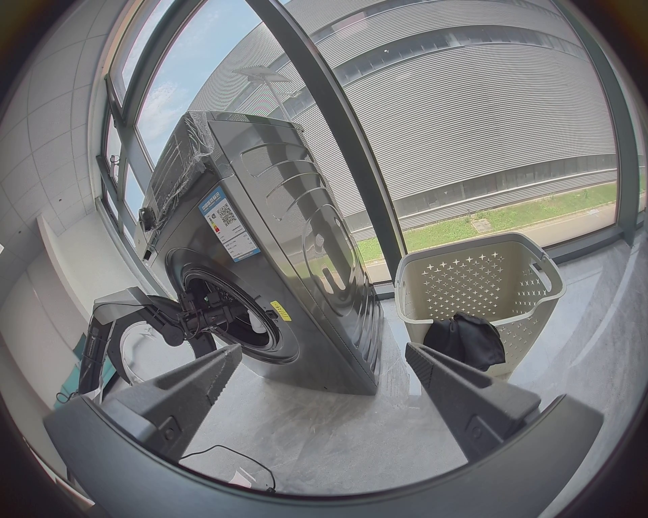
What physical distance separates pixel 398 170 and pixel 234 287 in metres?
0.638

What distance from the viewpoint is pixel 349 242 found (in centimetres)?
56.3

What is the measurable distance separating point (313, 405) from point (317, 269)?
599mm

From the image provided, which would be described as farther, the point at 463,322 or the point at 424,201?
the point at 424,201

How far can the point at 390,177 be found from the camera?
591 millimetres

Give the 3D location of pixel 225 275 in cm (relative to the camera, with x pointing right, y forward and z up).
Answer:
(-19.9, 32.7, -3.5)

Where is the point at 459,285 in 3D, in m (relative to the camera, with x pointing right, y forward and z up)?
(0.437, 0.474, -0.090)

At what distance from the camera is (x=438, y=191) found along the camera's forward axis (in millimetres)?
555

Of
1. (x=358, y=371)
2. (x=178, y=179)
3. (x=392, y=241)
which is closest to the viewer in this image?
(x=178, y=179)

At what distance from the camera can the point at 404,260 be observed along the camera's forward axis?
0.495 meters

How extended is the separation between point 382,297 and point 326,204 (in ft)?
1.952

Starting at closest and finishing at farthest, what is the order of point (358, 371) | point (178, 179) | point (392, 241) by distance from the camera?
1. point (178, 179)
2. point (358, 371)
3. point (392, 241)

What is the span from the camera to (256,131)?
279 mm

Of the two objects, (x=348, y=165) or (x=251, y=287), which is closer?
(x=251, y=287)

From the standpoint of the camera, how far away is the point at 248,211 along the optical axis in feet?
0.784

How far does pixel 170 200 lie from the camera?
0.242 metres

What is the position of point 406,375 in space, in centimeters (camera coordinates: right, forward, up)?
(29.8, 51.6, -42.2)

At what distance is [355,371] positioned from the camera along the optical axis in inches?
16.28

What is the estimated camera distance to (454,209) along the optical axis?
56.8 cm

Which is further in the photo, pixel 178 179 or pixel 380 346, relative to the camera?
pixel 380 346

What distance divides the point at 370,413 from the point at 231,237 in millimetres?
670

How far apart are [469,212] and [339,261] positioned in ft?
1.845

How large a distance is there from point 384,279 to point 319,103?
74.4 cm
